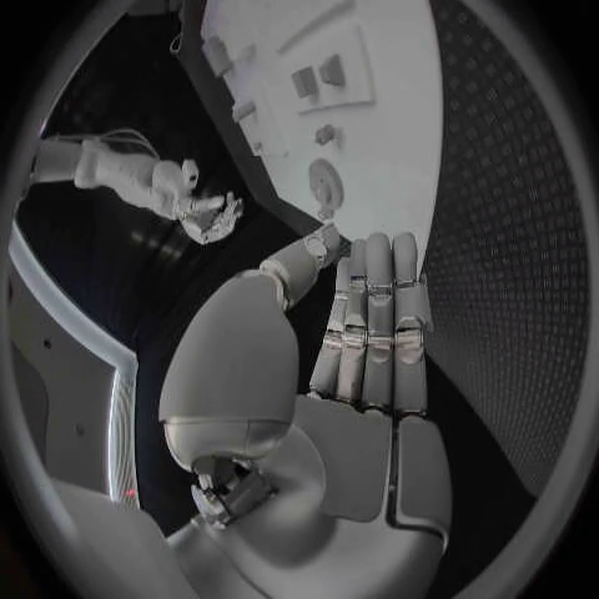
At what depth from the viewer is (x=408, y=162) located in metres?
0.101

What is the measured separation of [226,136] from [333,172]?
1.595 ft

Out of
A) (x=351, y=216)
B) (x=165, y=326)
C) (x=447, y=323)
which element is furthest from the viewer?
(x=165, y=326)

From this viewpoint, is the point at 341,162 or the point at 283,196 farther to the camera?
the point at 283,196

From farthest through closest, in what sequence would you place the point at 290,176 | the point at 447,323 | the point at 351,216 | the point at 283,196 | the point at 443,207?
1. the point at 283,196
2. the point at 290,176
3. the point at 351,216
4. the point at 447,323
5. the point at 443,207

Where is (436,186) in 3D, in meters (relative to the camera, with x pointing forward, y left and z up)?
(0.093, -0.105, 0.070)

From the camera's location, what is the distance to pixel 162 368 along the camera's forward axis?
37.07 inches

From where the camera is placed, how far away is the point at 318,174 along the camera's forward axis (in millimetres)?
193

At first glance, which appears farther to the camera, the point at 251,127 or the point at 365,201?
the point at 251,127

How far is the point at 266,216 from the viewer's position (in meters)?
1.368

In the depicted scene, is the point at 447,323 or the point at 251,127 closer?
the point at 447,323

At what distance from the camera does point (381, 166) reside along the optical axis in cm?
12.6

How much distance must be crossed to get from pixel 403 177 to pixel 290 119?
0.161 meters

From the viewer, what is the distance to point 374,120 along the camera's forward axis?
0.100 metres

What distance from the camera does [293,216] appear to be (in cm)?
43.0

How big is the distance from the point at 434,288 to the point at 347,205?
13.9 centimetres

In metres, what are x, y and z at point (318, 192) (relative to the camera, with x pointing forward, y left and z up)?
(0.209, -0.023, 0.115)

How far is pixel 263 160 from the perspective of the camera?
33.2 centimetres

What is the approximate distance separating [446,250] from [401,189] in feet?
0.205

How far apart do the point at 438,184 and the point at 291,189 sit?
11.46 inches

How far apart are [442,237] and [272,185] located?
408 millimetres

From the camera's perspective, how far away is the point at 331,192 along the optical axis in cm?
19.7

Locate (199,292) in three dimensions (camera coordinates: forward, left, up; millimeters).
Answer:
(1236, 859, 38)
